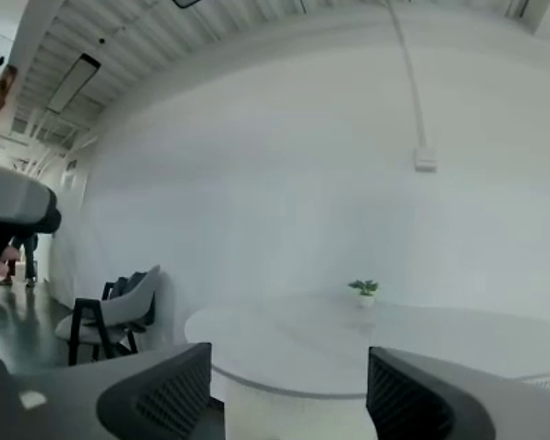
The distance from the camera to point (100, 261) exceeds that to the small plant @ (364, 290) by 90cm.
For point (130, 346) versus point (348, 95), closer to the camera is point (348, 95).
Given point (256, 242) and point (275, 351), the farther one from the lens is point (256, 242).
The depth at point (156, 141) is 145cm.
Taking depth into account, the small plant @ (364, 290) and point (195, 280) are 84cm apart.
